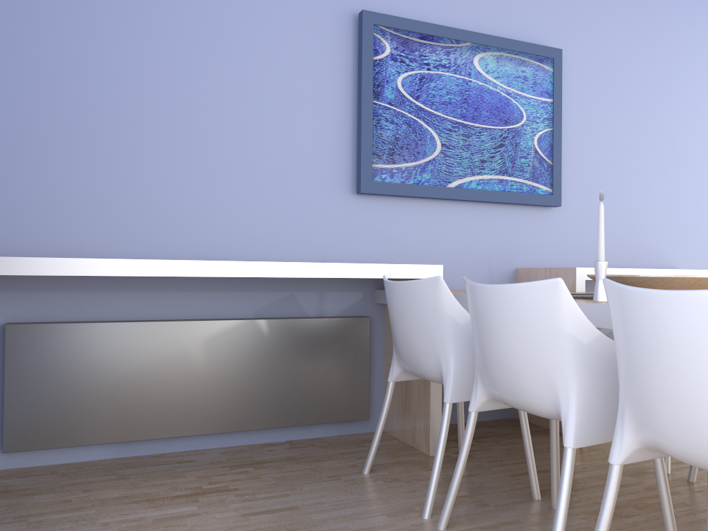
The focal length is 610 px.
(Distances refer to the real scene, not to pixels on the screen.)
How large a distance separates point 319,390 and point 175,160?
1.24 metres

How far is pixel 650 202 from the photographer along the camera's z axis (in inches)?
152

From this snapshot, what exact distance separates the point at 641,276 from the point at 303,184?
1.59 m

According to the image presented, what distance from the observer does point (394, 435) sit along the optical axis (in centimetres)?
300

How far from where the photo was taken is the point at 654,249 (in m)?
3.88

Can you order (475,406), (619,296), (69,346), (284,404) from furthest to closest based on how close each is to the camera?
(284,404) → (69,346) → (475,406) → (619,296)

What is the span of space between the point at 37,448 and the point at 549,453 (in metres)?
2.16

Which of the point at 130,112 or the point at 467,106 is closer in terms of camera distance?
the point at 130,112

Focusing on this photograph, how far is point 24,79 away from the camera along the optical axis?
8.17 feet

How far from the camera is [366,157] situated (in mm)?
3012

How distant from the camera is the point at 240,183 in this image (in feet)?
9.30

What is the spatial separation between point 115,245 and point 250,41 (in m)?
1.13

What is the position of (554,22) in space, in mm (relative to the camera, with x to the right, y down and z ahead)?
(1167, -1417, 3576)

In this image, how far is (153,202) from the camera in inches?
106

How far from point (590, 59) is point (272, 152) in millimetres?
2086

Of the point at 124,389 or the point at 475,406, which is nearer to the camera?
the point at 475,406

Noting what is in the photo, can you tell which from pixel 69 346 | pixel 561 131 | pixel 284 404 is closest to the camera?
pixel 69 346

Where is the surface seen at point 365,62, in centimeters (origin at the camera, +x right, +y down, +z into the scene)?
(6, -100, 301)

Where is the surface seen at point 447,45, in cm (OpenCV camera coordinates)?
(49, -115, 320)

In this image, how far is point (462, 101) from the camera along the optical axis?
3237 millimetres

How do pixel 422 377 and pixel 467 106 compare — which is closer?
pixel 422 377

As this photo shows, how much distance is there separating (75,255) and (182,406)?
78 centimetres

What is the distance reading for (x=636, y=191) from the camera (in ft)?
12.5
